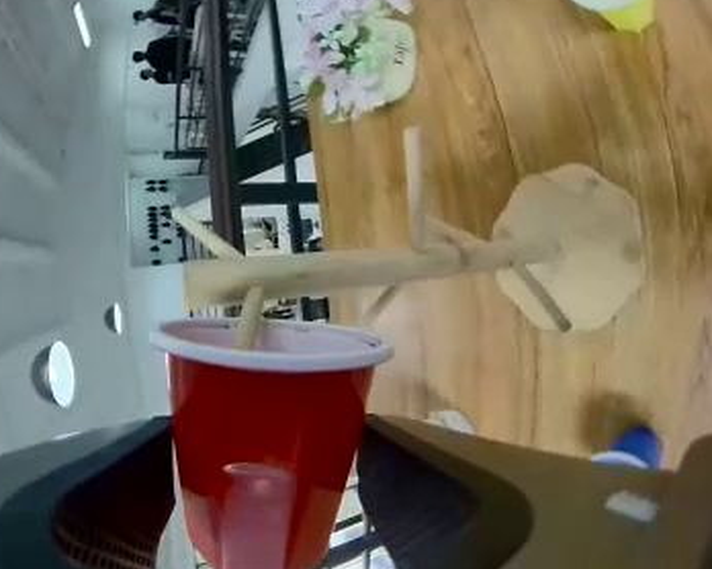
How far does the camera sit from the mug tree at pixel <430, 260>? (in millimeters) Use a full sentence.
Looking through the camera, the mug tree at pixel <430, 260> is about 175mm away.

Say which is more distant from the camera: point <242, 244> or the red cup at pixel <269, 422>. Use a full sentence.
In terms of distance to the camera, between point <242, 244> and the red cup at pixel <269, 422> the larger belongs to point <242, 244>.

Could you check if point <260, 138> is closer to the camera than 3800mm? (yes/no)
No

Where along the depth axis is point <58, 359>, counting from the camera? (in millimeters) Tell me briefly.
The z-distance from the camera to point <58, 359> is 1550mm.

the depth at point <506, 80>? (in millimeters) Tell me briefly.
Measured from the camera, point <506, 80> is 308mm away.

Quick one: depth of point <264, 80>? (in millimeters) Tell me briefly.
The distance from the camera to point <264, 80> is 3568mm.

